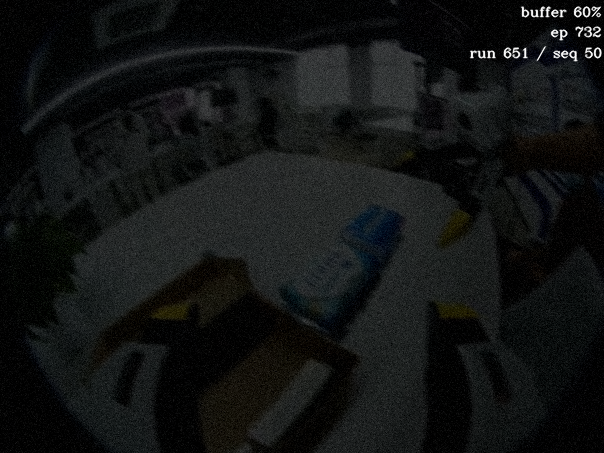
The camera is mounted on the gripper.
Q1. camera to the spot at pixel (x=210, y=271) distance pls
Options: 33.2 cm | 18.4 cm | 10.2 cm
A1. 33.2 cm

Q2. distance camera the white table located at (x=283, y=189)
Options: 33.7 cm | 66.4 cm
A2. 66.4 cm

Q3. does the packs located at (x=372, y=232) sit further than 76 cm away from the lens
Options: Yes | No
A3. No

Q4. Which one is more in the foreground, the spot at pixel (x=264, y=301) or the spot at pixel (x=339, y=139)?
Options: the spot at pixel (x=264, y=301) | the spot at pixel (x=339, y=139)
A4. the spot at pixel (x=264, y=301)

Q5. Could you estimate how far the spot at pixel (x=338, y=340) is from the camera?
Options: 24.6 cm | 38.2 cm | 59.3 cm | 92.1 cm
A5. 24.6 cm

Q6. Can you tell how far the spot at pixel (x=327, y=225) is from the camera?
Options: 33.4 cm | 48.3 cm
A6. 48.3 cm

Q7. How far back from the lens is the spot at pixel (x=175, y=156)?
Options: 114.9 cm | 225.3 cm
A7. 225.3 cm

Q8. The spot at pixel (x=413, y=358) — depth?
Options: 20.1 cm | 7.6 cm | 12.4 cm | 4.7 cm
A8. 20.1 cm

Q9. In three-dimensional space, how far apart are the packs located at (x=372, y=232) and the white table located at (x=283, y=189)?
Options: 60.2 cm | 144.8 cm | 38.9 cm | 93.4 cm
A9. 38.9 cm

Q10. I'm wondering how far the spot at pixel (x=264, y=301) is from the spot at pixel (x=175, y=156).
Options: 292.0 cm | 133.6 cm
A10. 292.0 cm

